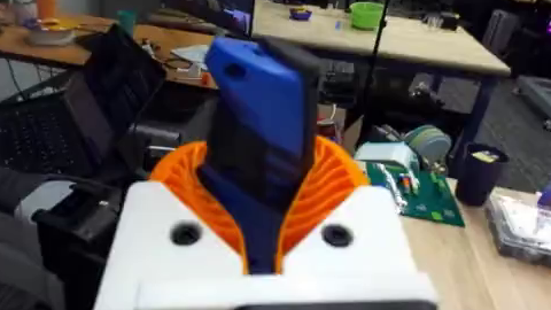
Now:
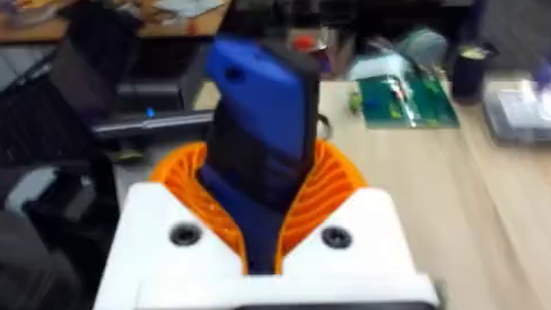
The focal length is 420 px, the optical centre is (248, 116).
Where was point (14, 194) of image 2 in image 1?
[27, 201]
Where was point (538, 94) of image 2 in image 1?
[541, 210]
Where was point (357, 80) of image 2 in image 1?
[364, 161]
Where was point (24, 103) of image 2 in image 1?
[32, 117]
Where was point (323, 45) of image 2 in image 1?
[330, 120]
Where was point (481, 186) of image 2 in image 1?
[482, 289]
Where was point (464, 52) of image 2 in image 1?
[473, 152]
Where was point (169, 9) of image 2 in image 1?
[185, 58]
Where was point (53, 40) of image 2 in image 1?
[67, 64]
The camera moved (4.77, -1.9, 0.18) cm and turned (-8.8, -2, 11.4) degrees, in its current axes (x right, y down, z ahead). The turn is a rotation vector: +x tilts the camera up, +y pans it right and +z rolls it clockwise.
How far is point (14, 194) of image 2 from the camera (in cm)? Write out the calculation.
In image 1: (27, 201)
Lens distortion: small
Corrected for the turn = (27, 201) rotated by (8.8, 2, -11.4) degrees = (65, 173)
Disparity in x = 65 - 14 = 51 px
Pixels from centre = 65 - 248 = -183 px
Depth = (focal length * move right - pixels from centre * move ahead) / disparity = (420 * 4.77 - (-183) * 0.18) / 51 = (2003.4 - (-32.94)) / 51 = 2036.34 / 51 = 39.9 cm
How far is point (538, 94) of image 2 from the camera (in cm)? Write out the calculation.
In image 1: (541, 210)
Lens distortion: small
Corrected for the turn = (541, 210) rotated by (8.8, 2, -11.4) degrees = (566, 84)
Disparity in x = 566 - 538 = 28 px
Pixels from centre = 566 - 248 = 318 px
Depth = (focal length * move right - pixels from centre * move ahead) / disparity = (420 * 4.77 - 318 * 0.18) / 28 = (2003.4 - 57.24) / 28 = 1946.16 / 28 = 69.5 cm
